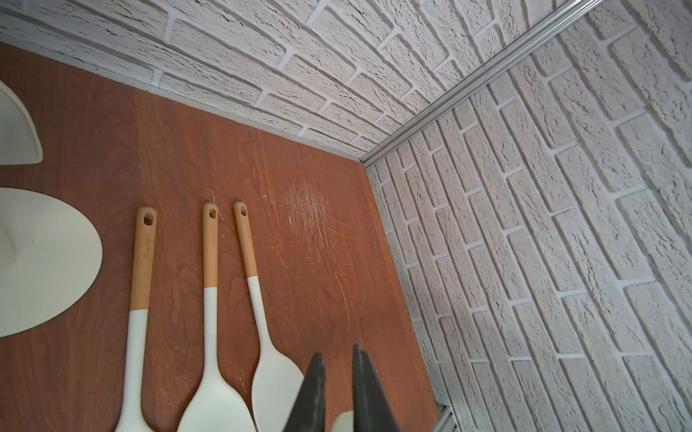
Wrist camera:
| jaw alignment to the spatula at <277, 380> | 3.5 inches left, 10.0 inches down |
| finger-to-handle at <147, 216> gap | 13.1 inches |
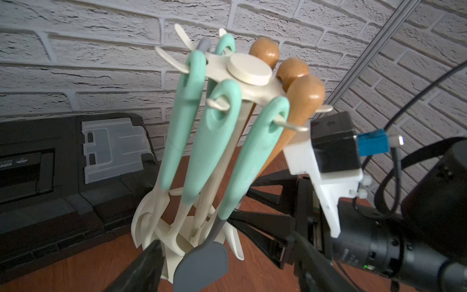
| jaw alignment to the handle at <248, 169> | 0.5 inches right, 1.2 inches up |
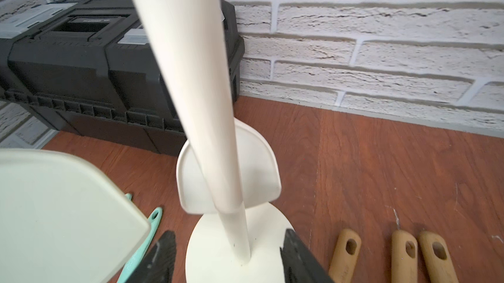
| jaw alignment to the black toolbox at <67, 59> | 8.2 inches left, 2.0 inches up |
